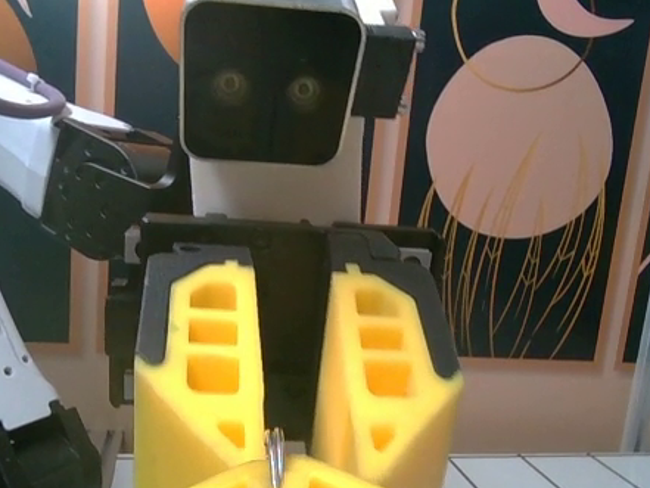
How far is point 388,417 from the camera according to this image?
108mm

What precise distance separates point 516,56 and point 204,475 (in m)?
0.76

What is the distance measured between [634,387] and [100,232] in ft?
2.71

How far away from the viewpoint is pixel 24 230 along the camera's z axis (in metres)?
0.63

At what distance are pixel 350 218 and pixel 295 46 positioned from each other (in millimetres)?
60

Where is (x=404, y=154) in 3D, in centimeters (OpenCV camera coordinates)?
(9.6, -11.0, 73.8)

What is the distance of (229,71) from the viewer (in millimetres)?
144

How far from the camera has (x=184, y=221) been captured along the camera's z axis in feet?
0.51

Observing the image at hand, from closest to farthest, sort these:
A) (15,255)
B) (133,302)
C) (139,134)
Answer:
(133,302) < (139,134) < (15,255)

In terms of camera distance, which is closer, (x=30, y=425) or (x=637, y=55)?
(x=30, y=425)

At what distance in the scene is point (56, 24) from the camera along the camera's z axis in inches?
24.71

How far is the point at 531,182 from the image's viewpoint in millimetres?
784

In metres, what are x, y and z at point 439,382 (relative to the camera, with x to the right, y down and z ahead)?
(0.023, 0.028, 0.119)

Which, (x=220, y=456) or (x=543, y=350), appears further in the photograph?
(x=543, y=350)

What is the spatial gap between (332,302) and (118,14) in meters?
0.61

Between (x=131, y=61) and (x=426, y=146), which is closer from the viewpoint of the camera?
(x=131, y=61)

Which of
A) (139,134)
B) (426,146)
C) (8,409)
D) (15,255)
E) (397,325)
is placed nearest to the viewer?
(397,325)

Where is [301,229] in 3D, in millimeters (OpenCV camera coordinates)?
(-7, -4, 161)

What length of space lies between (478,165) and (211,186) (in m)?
0.64

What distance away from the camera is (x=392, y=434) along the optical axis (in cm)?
10.6

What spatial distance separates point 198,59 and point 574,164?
746mm

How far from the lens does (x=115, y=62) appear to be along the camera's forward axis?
64.6 cm

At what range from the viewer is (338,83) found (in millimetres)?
150
